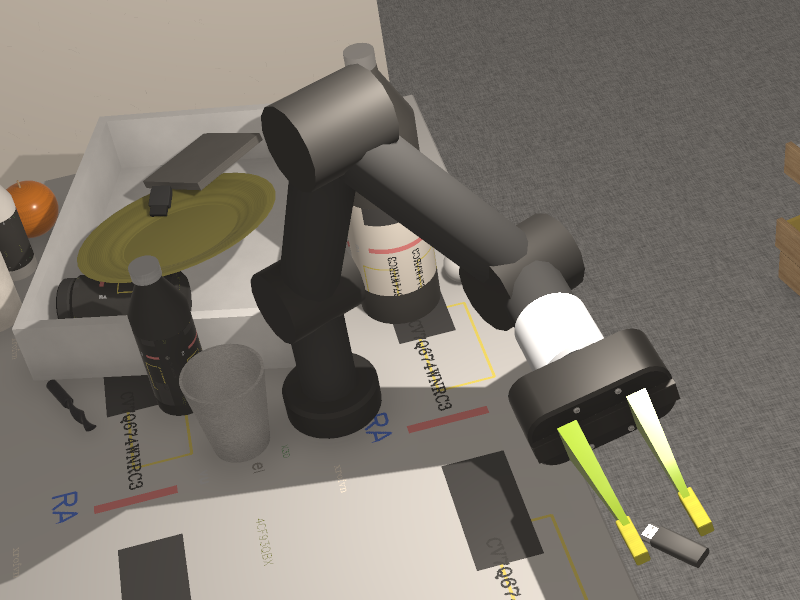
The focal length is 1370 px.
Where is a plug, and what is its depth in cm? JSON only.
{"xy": [675, 545], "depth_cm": 93.9}
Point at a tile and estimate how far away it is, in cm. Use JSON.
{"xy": [203, 160], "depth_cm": 162.6}
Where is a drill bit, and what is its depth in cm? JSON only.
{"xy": [68, 404], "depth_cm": 142.6}
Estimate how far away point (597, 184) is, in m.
2.966
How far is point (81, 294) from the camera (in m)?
1.476
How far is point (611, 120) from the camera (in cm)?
314.3
